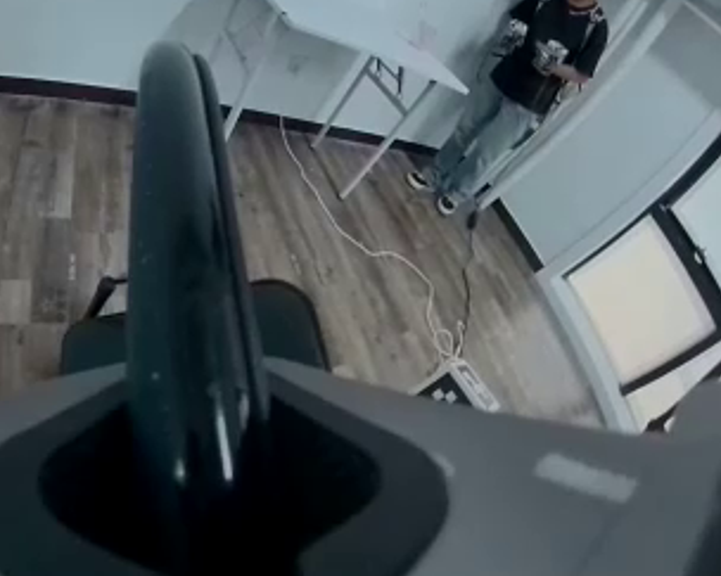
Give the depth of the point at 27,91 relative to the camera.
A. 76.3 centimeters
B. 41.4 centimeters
A. 76.3 centimeters

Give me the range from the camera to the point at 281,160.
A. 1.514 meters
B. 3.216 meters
A. 1.514 meters

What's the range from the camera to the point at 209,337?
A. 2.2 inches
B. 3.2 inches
B. 3.2 inches

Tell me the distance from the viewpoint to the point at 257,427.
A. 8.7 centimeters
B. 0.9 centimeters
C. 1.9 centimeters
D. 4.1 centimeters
A. 8.7 centimeters

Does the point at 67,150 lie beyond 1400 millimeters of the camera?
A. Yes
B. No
B. No

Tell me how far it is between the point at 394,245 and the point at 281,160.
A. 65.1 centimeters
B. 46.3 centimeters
A. 65.1 centimeters

